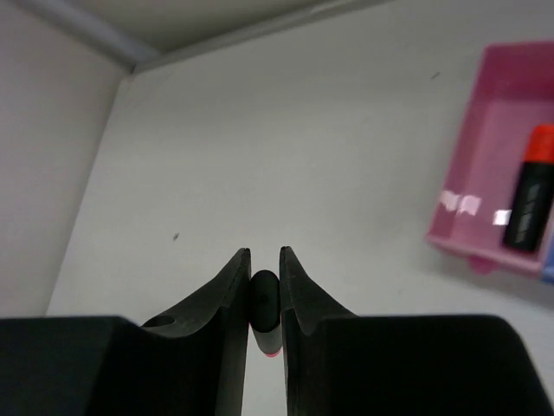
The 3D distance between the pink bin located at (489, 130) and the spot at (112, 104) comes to 31.6 in.
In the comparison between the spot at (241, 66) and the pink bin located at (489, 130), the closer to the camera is the pink bin located at (489, 130).
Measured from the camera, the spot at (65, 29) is 28.7 in away.
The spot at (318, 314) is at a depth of 3.1 in.
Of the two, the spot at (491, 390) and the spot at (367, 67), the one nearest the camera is the spot at (491, 390).
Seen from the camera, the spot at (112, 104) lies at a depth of 32.1 in.
